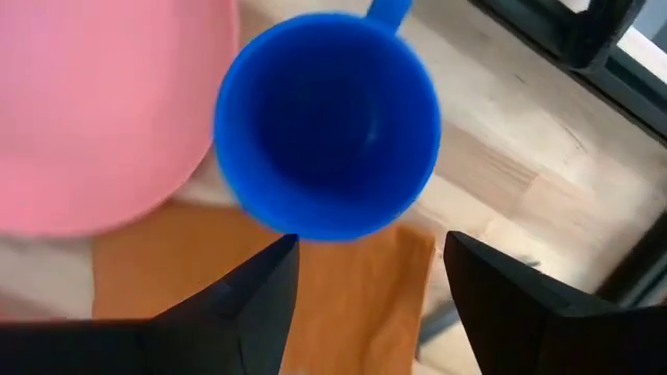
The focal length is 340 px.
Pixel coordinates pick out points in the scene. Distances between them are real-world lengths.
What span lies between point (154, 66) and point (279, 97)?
8.1cm

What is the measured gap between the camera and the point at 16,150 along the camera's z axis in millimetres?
205

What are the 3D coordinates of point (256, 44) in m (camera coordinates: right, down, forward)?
(-0.028, -0.049, 0.114)

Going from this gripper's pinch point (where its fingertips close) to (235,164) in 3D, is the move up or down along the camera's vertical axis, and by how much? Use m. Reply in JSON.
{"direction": "up", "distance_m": 0.028}

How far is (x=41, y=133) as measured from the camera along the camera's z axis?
0.203m

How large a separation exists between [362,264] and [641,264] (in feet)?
0.664

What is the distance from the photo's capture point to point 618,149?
0.222 m

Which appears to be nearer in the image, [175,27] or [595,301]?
[595,301]

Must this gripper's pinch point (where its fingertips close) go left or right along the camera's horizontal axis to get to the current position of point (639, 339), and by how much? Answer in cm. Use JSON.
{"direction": "right", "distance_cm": 2.8}

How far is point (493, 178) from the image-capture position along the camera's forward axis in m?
0.224

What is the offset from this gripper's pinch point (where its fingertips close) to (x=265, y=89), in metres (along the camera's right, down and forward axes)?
(-0.045, -0.064, 0.047)

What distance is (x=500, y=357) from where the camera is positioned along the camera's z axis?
0.074 m

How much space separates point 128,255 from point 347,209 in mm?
162

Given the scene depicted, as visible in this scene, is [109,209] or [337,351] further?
[337,351]

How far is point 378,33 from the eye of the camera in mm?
121

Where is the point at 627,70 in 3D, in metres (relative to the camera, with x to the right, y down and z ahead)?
(0.165, -0.068, 0.191)

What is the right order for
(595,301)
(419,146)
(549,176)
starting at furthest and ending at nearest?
(549,176) > (419,146) > (595,301)

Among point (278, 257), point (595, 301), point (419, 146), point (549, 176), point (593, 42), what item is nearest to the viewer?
point (595, 301)

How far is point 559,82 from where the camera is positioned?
0.686 ft

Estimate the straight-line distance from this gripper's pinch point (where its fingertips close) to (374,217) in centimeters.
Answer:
3.1

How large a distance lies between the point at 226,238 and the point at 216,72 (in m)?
0.104

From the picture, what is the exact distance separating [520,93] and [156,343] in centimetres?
23.2

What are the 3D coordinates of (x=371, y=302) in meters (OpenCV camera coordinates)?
(0.022, 0.079, 0.231)

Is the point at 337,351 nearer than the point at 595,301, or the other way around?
the point at 595,301

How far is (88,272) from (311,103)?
0.628ft

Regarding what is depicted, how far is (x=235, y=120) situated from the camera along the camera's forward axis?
0.444 ft

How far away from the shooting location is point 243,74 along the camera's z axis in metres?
0.124
